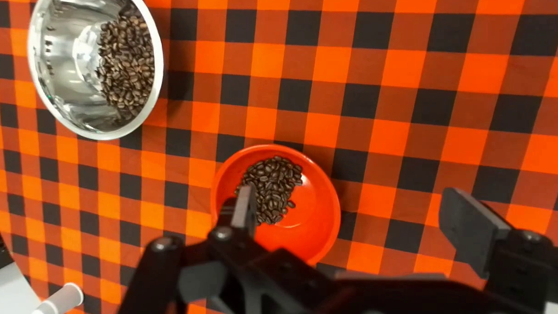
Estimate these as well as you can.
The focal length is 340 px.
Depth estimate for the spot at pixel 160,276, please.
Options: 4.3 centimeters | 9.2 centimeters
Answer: 9.2 centimeters
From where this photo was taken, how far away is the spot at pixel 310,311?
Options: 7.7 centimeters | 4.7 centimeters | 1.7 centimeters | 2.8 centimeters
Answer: 7.7 centimeters
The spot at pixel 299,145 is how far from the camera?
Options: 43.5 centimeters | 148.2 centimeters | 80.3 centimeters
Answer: 43.5 centimeters
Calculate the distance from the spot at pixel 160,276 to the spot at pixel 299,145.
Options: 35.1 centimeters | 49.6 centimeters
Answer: 35.1 centimeters
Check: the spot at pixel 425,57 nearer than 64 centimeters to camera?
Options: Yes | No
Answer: Yes
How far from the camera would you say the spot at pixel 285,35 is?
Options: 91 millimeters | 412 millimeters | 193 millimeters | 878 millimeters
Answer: 412 millimeters
